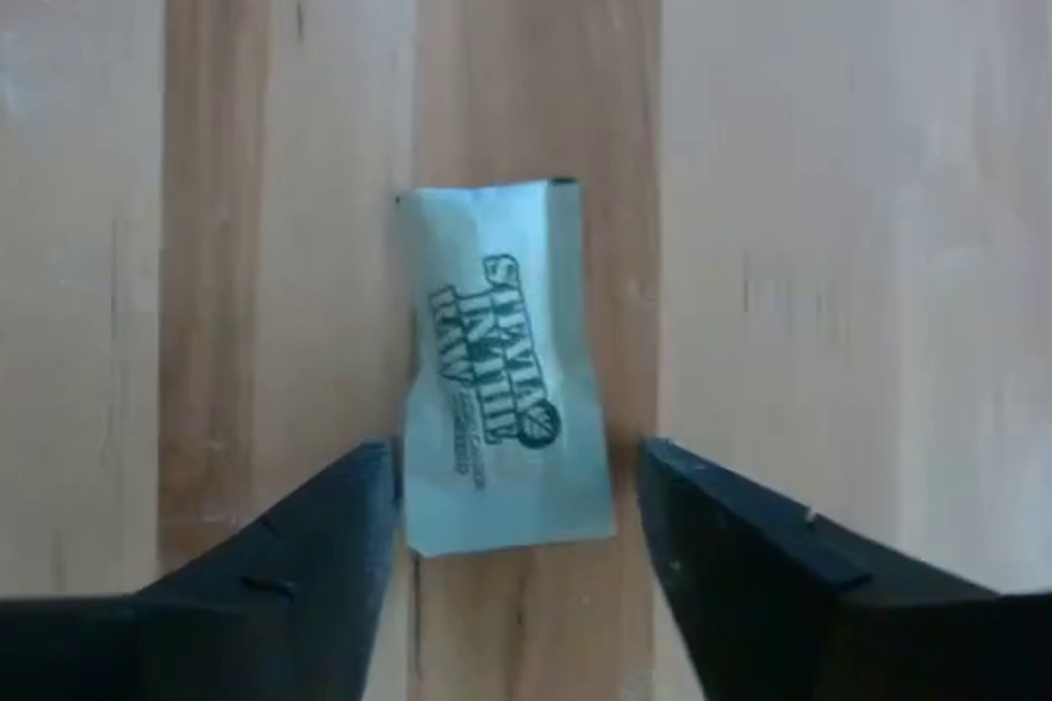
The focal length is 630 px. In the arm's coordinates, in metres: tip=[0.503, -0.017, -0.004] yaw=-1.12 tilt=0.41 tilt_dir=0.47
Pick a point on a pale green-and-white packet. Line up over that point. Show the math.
Pale green-and-white packet: pixel (503, 370)
Going straight down, the gripper lands at: (523, 459)
Gap right in the image ≈ -0.004 m
Gap up in the image ≈ 0.015 m
Image right, in the arm's axes = (cos(yaw), sin(yaw)) = (cos(-1.12), sin(-1.12)) = (0.436, -0.900)
Image up, in the arm's axes = (-sin(yaw), cos(yaw)) = (0.900, 0.436)
Move = gap right × image right + gap up × image up = -0.004 × (0.436, -0.900) + 0.015 × (0.900, 0.436) = (0.012, 0.010) m
New position = tip + move = (0.503, -0.017) + (0.012, 0.010) = (0.515, -0.007) m
Length of the move = √(0.012² + 0.010²) = 0.016 m
Lined up before moving (within 0.02 m)? 0.016 < 0.02, so yes
